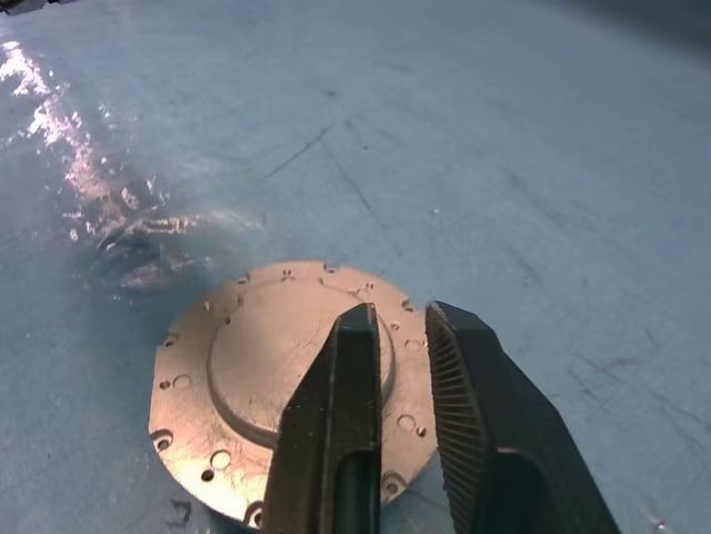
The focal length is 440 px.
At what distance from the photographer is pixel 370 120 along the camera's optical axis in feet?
1.018

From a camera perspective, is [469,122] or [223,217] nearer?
[223,217]

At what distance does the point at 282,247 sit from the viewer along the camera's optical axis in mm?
233

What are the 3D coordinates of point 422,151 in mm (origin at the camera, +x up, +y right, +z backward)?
(77, 48, -286)

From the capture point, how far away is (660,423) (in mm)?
176

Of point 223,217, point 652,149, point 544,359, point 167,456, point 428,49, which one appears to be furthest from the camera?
point 428,49

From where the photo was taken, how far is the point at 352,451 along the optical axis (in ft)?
0.203

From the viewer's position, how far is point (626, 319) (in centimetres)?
20.7

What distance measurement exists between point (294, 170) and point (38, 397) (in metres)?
0.176

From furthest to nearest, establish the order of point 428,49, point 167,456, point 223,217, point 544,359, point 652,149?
point 428,49
point 652,149
point 223,217
point 544,359
point 167,456

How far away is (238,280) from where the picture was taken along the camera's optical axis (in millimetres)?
167

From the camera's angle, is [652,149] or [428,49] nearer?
[652,149]

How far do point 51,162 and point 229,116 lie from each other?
0.119 meters

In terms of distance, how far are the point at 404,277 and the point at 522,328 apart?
0.197 ft

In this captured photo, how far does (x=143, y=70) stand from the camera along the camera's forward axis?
36.5 centimetres

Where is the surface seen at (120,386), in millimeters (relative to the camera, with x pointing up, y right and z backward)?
(-49, -96, -184)

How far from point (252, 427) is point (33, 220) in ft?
0.683

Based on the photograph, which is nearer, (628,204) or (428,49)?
(628,204)

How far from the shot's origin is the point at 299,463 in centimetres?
6.2

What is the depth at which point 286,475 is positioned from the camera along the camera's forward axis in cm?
6.1

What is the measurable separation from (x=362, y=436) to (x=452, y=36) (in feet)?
1.383

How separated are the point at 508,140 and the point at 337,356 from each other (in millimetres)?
264

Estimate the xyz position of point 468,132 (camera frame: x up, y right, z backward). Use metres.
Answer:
(0.093, 0.082, -0.300)
